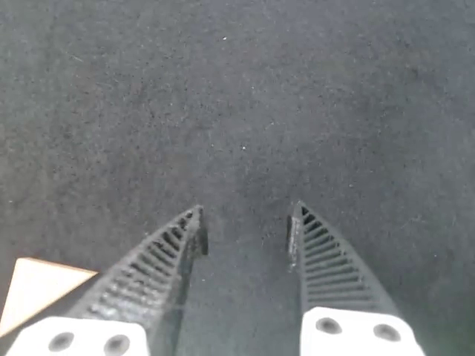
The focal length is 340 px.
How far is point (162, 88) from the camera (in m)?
0.181
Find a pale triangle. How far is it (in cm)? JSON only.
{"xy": [37, 290], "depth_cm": 15.2}
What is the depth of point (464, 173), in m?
0.168
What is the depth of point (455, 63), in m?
0.179
